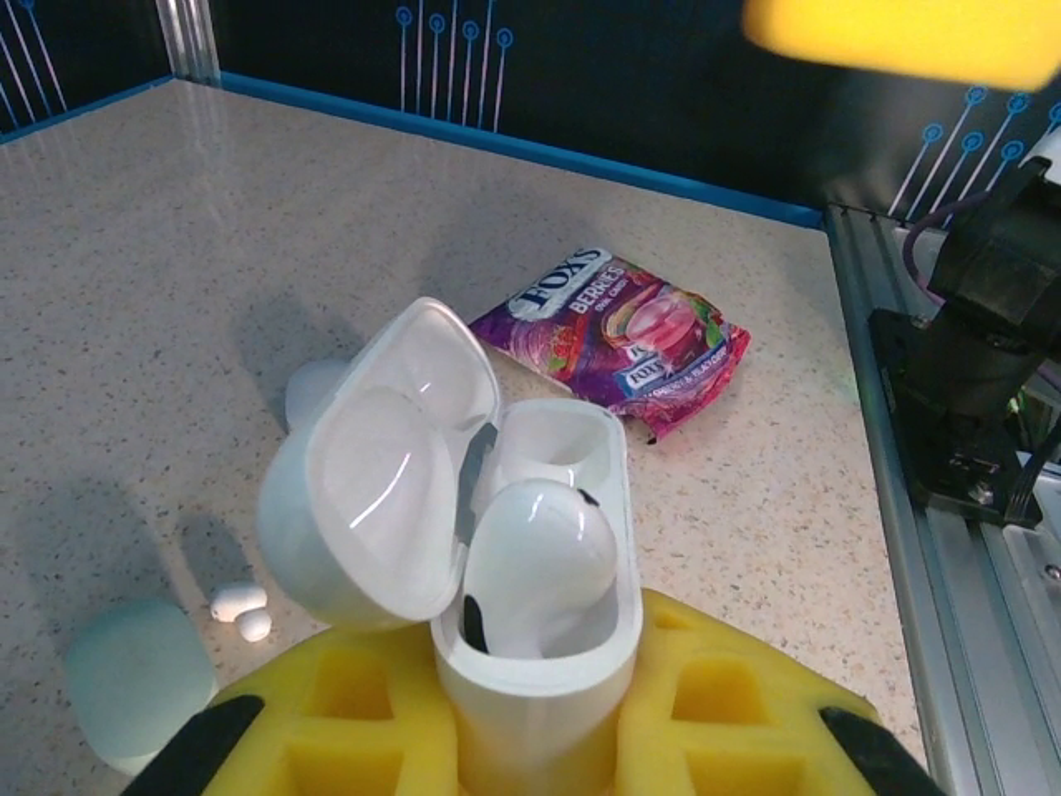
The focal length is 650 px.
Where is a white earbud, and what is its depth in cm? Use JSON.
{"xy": [542, 554], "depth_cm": 6.2}
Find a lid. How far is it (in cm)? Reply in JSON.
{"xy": [367, 490], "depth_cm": 6.1}
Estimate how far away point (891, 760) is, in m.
0.053
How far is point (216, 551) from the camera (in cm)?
28.3
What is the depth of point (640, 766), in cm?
5.2
